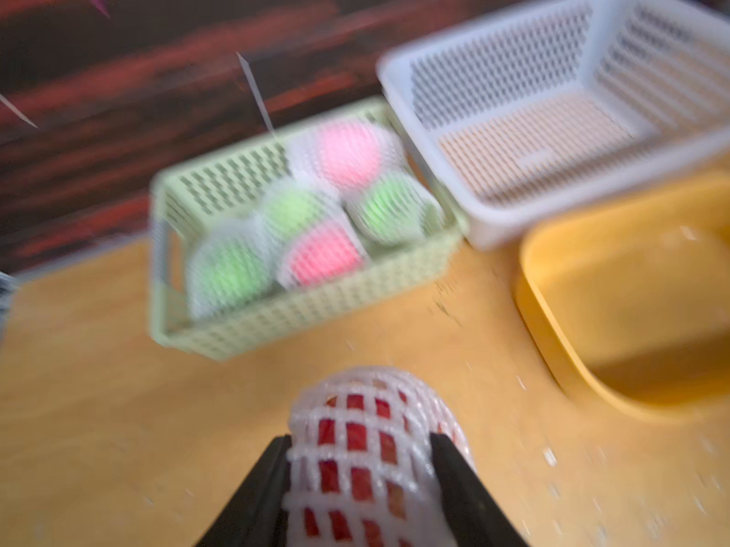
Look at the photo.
the spot at (x=327, y=257) z distance from camera (inches): 10.9
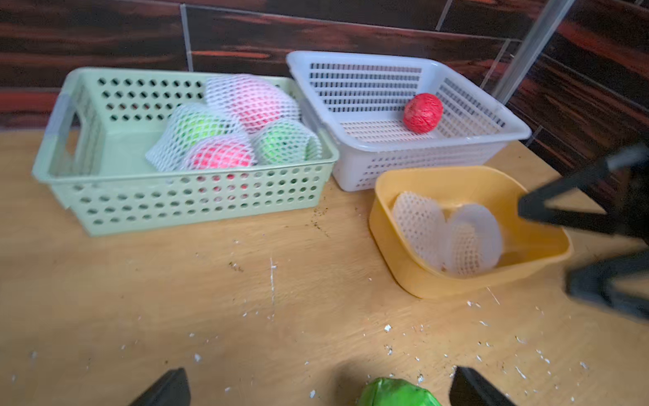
the yellow tub located at (x=385, y=227) z distance from camera (inches): 13.0
